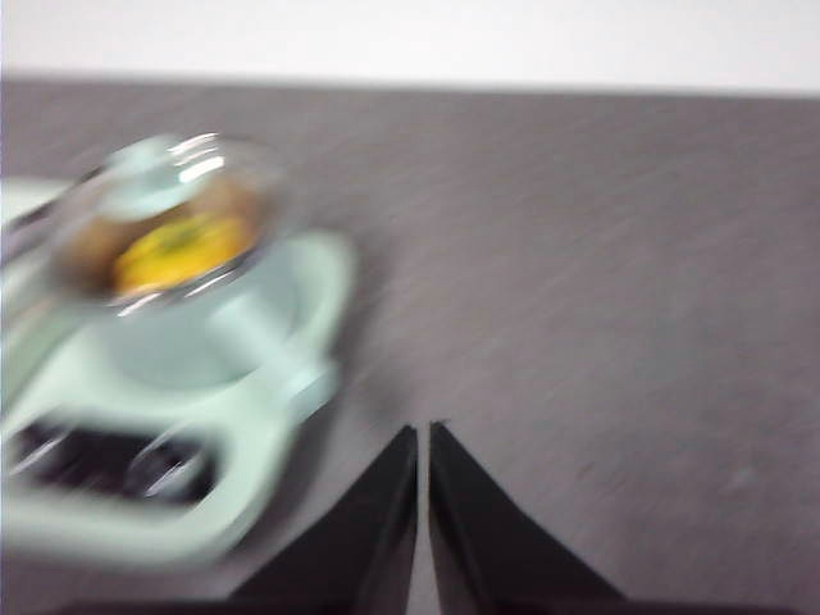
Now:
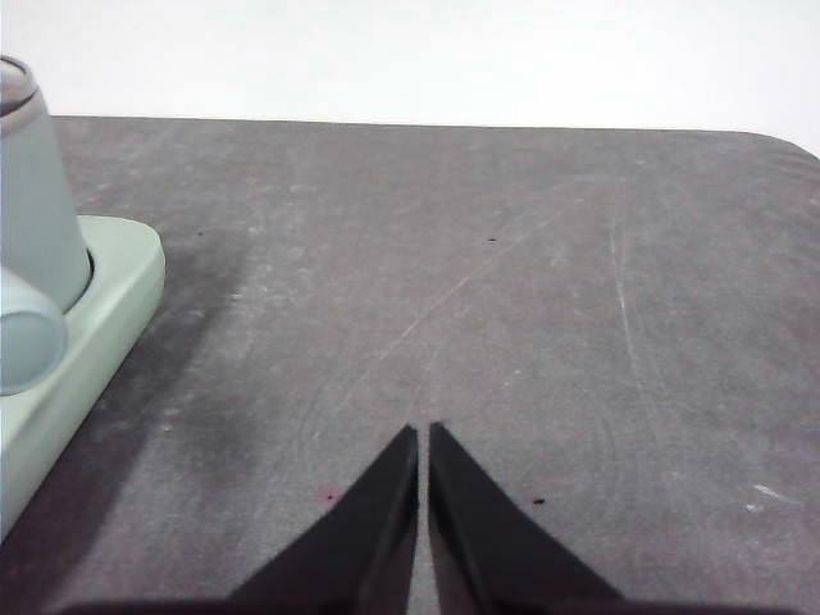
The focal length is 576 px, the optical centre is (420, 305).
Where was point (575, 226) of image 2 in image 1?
[666, 226]
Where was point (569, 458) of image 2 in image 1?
[611, 439]
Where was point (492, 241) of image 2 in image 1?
[589, 240]
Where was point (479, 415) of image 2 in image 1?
[554, 400]
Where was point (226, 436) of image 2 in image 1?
[390, 396]
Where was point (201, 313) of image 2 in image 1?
[368, 295]
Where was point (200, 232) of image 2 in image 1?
[362, 217]
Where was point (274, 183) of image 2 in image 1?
[416, 164]
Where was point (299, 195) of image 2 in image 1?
[435, 179]
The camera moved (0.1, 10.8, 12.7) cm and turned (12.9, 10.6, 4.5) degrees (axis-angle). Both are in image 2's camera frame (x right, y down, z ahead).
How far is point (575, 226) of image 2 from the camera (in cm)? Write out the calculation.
Same point in image 1: (666, 226)
Lens distortion: small
Corrected for the turn = (666, 226) rotated by (-12.9, -10.6, -4.5) degrees = (545, 344)
Parallax in y = 344 − 226 = 118 px
Pixels from centre = 344 − 305 = 39 px
Depth = (focal length × move down − pixels from centre × move ahead) ÷ parallax = (576 × 10.8 − 39 × 12.7) ÷ 118 = (6220.8 − 495.3) ÷ 118 = 5725.5 ÷ 118 = 48.5 cm
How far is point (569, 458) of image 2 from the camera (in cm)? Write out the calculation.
Same point in image 1: (611, 439)
Lens distortion: small
Corrected for the turn = (611, 439) rotated by (-12.9, -10.6, -4.5) degrees = (523, 564)
Parallax in y = 564 − 458 = 106 px
Pixels from centre = 564 − 305 = 259 px
Depth = (focal length × move down − pixels from centre × move ahead) ÷ parallax = (576 × 10.8 − 259 × 12.7) ÷ 106 = (6220.8 − 3289.3) ÷ 106 = 2931.5 ÷ 106 = 27.7 cm
